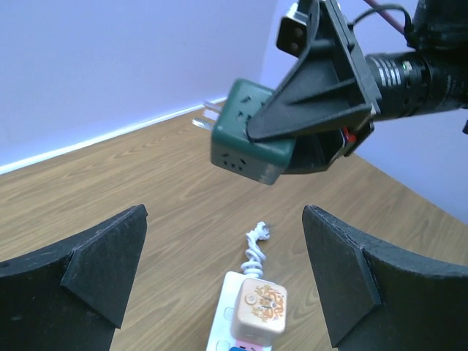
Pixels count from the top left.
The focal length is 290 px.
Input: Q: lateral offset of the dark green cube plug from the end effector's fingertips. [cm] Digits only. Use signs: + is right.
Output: 2.2
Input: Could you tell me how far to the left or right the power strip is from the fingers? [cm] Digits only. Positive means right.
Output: -1.2
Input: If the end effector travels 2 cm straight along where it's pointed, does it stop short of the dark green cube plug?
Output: yes
